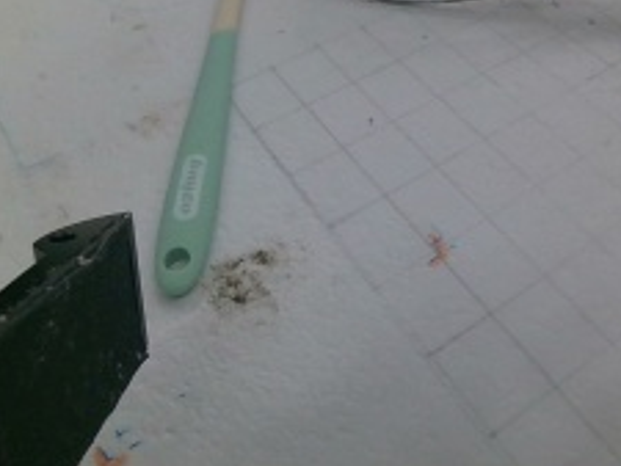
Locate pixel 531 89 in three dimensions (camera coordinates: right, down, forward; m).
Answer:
(0.075, -0.049, 0.197)

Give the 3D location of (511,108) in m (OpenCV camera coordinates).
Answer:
(0.067, -0.041, 0.193)

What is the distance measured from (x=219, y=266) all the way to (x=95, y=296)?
0.090 m

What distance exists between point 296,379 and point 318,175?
65mm

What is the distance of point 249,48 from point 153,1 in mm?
54

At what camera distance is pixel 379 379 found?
148mm

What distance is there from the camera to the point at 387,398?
5.70 inches

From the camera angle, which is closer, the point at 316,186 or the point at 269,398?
the point at 269,398

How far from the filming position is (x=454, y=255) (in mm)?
165

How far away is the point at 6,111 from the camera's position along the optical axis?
0.216m

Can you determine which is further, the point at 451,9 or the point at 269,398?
the point at 451,9

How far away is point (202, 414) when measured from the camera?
5.82 inches

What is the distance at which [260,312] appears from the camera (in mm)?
161

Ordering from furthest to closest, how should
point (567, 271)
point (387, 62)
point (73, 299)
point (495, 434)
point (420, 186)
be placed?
1. point (387, 62)
2. point (420, 186)
3. point (567, 271)
4. point (495, 434)
5. point (73, 299)

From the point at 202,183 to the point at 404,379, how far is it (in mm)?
82

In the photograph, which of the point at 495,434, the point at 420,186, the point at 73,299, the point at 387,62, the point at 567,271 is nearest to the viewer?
the point at 73,299

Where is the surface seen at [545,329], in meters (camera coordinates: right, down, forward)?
(0.060, 0.025, 0.150)

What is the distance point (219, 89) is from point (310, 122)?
3.4cm

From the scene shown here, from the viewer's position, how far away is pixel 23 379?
0.065m

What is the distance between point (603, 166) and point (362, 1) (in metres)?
0.115

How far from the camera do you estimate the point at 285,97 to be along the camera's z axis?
20.6cm

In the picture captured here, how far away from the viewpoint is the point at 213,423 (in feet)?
0.480

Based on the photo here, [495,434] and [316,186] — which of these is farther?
[316,186]
